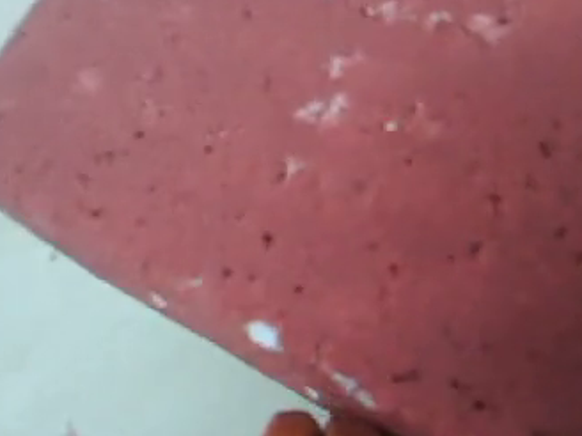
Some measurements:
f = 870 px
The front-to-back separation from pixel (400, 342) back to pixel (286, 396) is 9.6 cm.
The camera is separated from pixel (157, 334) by 21.4 cm.
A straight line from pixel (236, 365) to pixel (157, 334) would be 2.1 cm long.
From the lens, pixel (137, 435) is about 20.4 cm away.
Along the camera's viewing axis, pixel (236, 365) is 21.3 cm out.
